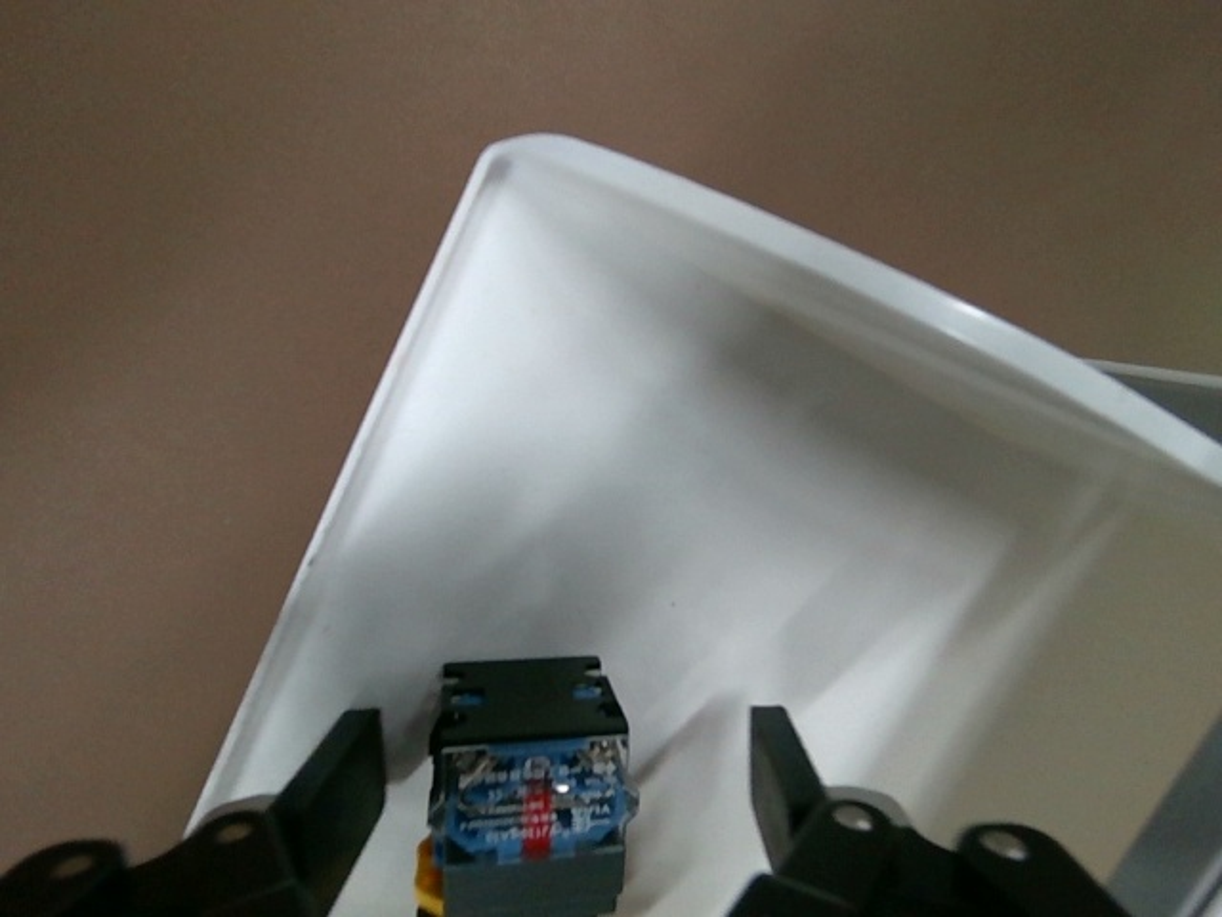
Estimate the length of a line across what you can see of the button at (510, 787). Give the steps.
Physical size: about 3.6 cm
Edges: (432, 787), (632, 787)
Size in pixels = 632 - 432 = 200 px
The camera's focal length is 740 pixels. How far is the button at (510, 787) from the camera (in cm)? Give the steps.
Distance from the camera = focal length * physical size / size in pixels = 740 * 3.6 / 200 = 13.3 cm
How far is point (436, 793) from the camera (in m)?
0.132
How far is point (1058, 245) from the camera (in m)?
0.389
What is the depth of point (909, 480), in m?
0.158
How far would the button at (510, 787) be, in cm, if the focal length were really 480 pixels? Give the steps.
Distance from the camera = focal length * physical size / size in pixels = 480 * 3.6 / 200 = 8.6 cm
